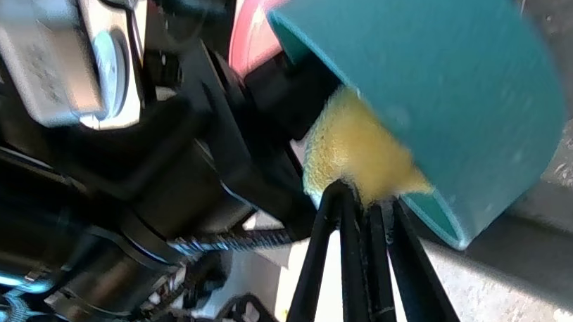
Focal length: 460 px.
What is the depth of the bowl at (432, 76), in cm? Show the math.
Real size ≈ 5.0 cm
Endpoints: (380, 119), (518, 8)
Size in pixels = √((518 - 380)² + (119 - 8)²) = 177 px
Depth = focal length × real size / size in pixels = 460 × 5.0 / 177 = 13.0 cm
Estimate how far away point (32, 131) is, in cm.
17.0
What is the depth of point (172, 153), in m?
0.197
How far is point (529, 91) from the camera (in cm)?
13.2
